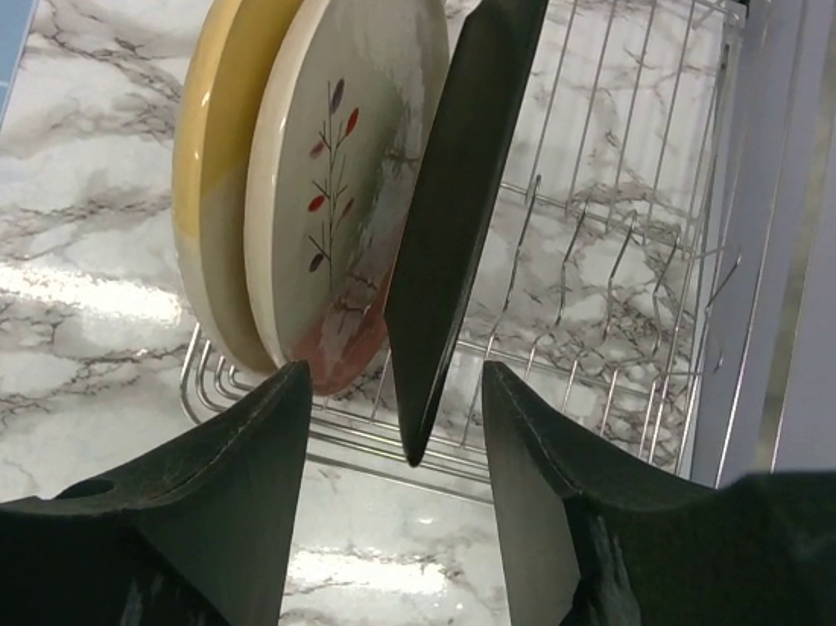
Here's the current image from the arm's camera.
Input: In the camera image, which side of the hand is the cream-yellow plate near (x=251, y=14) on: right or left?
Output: left
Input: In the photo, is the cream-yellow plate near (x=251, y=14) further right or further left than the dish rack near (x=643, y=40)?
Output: left
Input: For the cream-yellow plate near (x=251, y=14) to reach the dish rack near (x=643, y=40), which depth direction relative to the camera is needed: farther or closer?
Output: farther
